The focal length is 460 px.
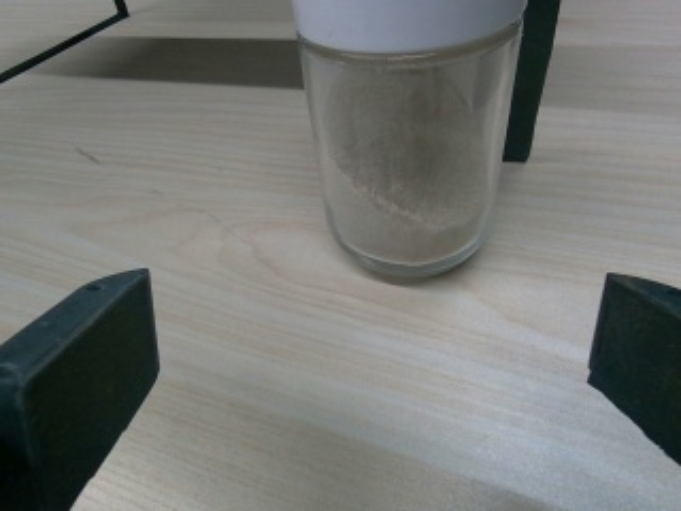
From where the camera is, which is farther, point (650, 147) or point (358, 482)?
point (650, 147)

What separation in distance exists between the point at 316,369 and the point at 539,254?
116mm

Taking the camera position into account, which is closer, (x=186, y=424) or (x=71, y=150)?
(x=186, y=424)

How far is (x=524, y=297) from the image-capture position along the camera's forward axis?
0.198 m

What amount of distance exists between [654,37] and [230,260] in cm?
37.9

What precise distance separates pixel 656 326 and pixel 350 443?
107 millimetres

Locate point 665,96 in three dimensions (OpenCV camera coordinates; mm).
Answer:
(211, -103, 303)

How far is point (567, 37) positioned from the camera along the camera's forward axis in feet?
1.275

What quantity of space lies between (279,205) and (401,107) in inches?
4.50

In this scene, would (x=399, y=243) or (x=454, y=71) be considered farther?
(x=399, y=243)

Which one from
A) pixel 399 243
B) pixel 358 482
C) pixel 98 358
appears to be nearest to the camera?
pixel 98 358

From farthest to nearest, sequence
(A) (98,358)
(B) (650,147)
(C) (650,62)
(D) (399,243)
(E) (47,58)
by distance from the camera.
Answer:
(E) (47,58)
(C) (650,62)
(B) (650,147)
(D) (399,243)
(A) (98,358)

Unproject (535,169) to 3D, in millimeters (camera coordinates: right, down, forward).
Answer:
(109, -48, 262)

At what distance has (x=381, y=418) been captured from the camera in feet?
0.537

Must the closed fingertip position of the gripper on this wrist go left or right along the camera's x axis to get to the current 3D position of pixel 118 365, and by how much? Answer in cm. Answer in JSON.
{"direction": "left", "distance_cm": 4.3}

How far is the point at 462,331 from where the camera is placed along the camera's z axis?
0.617ft

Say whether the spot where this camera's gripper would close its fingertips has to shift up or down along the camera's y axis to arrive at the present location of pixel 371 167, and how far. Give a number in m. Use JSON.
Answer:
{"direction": "up", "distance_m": 0.040}

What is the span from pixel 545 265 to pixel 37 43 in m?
0.565

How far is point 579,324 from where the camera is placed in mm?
185

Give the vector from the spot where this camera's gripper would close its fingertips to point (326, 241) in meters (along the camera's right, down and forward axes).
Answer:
(-0.014, -0.013, 0.119)

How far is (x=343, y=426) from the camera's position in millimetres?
162

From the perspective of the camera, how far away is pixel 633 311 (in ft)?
0.272

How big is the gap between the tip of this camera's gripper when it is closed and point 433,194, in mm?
79

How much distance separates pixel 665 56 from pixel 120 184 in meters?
0.394

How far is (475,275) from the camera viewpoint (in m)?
0.209

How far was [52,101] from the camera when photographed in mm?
380

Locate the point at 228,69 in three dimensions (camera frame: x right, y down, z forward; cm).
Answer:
(-9.8, -16.3, 40.1)
